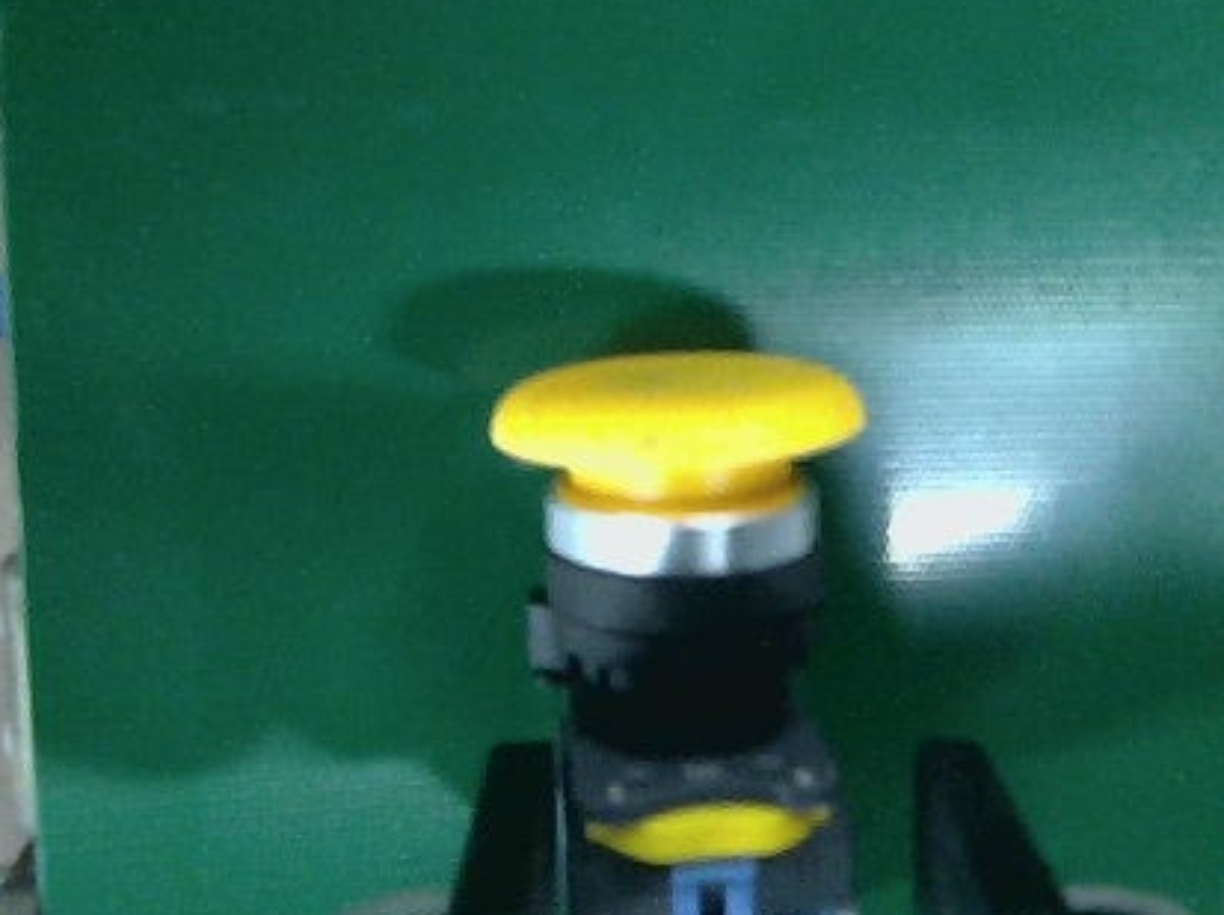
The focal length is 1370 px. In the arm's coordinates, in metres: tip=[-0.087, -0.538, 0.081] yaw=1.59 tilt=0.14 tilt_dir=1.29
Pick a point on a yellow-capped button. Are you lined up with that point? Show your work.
Yellow-capped button: at (677, 463)
Going straight down, the gripper lands at: (748, 811)
Offset right in the image ≈ -0.010 m
Offset up in the image ≈ 0.045 m
Image right, in the arm's axes = (cos(yaw), sin(yaw)) = (cos(1.59), sin(1.59)) = (-0.019, 1.000)
Image up, in the arm's axes = (-sin(yaw), cos(yaw)) = (-1.000, -0.019)
Move = offset right × image right + offset up × image up = -0.010 × (-0.019, 1.000) + 0.045 × (-1.000, -0.019) = (-0.045, -0.011) m
New position = tip + move = (-0.087, -0.538) + (-0.045, -0.011) = (-0.132, -0.549) m
Distance to move = √((-0.045)² + (-0.011)²) = 0.046 m
Lined up (within 0.02 m)? 0.046 ≥ 0.02, so no
